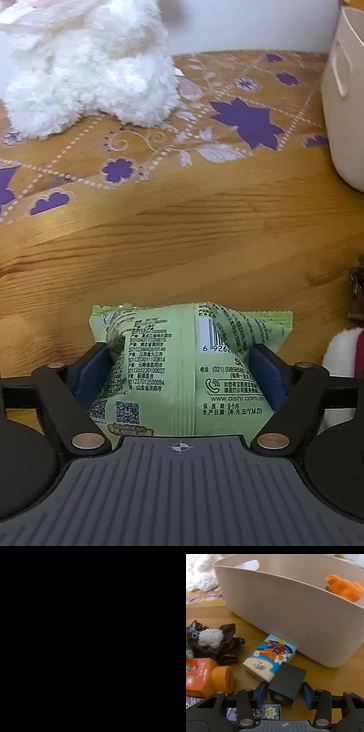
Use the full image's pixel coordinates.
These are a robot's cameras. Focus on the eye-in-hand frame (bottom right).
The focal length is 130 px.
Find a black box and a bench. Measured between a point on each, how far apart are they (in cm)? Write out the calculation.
Black box: at (288, 684), depth ≈ 12.6 cm
Bench: at (346, 680), depth ≈ 18.4 cm
Difference across the image ≈ 9.4 cm
Depth difference = 18.4 − 12.6 = 5.8 cm
Total distance = √(difference across the image² + depth difference²) = √(9.4² + 5.8²) = 11.0 cm
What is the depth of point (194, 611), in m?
0.276
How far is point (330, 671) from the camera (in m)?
0.191
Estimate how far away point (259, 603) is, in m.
0.164
